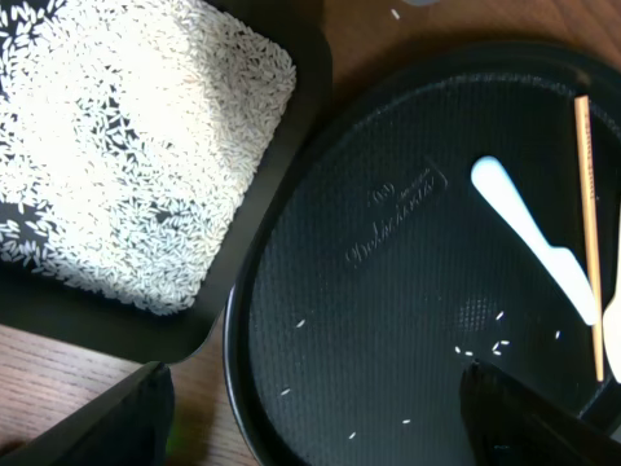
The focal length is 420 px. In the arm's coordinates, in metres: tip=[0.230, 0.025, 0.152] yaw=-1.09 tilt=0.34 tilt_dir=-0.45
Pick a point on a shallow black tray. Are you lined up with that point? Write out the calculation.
Shallow black tray: pixel (397, 290)
Spot straight below the gripper: (244, 226)
Gap right in the picture: about 0.100 m
Gap up in the picture: about -0.051 m
Picture right, in the arm's axes = (cos(yaw), sin(yaw)) = (cos(-1.09), sin(-1.09)) = (0.462, -0.887)
Picture up, in the arm's axes = (-sin(yaw), cos(yaw)) = (0.887, 0.462)
Move = gap right * picture right + gap up * picture up = 0.100 * (0.462, -0.887) + (-0.051) * (0.887, 0.462) = (0.001, -0.112) m
Goal = tip + move = (0.230, 0.025) + (0.001, -0.112) = (0.231, -0.087) m
Distance to move = sqrt(0.001^2 + (-0.112)^2) = 0.112 m
Lined up (within 0.02 m)? 0.112 >= 0.02, so no
